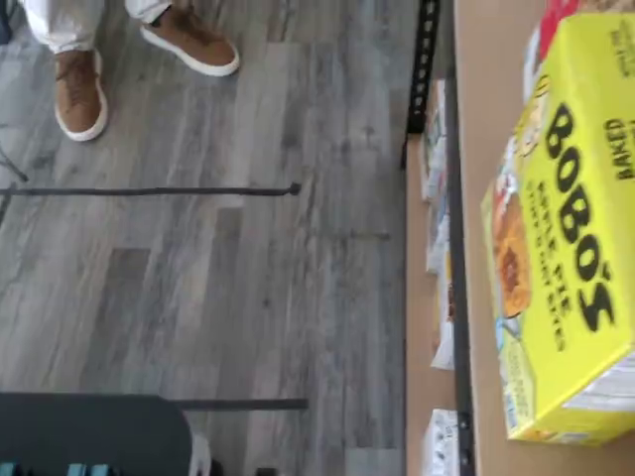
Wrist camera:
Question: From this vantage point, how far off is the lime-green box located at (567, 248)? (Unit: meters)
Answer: 0.25 m.

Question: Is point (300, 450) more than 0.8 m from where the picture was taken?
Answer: Yes.

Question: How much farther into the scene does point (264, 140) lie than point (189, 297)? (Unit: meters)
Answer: 0.20 m.

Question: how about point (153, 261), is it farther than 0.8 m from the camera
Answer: Yes.

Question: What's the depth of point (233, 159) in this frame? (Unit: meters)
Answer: 1.37 m.

